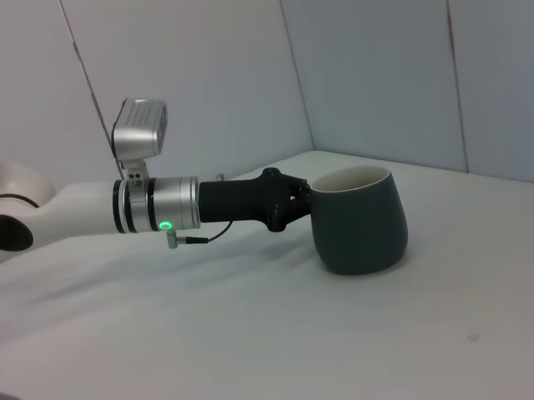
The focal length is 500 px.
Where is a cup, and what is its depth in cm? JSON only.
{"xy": [359, 226], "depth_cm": 47.6}
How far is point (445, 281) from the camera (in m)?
0.443
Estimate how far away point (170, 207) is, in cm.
52.4
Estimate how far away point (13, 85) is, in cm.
76.9
